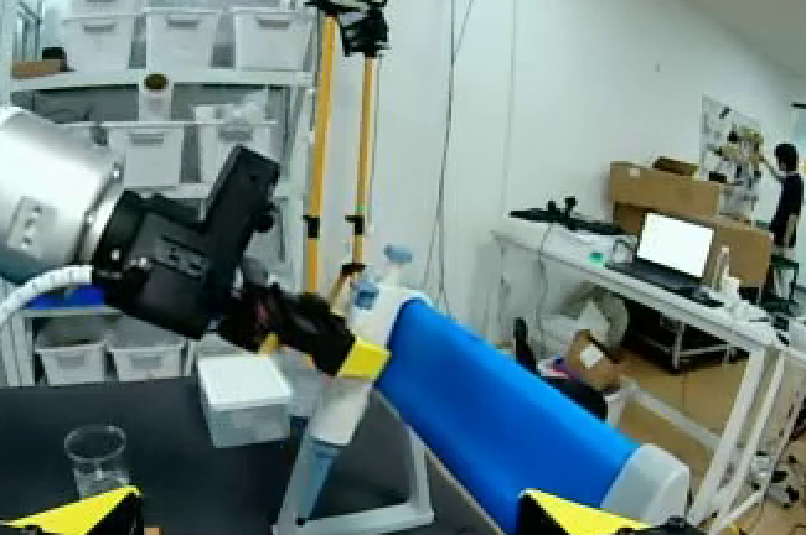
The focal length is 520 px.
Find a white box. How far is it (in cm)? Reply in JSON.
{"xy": [249, 392], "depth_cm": 63.9}
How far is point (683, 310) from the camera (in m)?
1.45
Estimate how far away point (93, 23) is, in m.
1.55
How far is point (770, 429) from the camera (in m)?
2.02
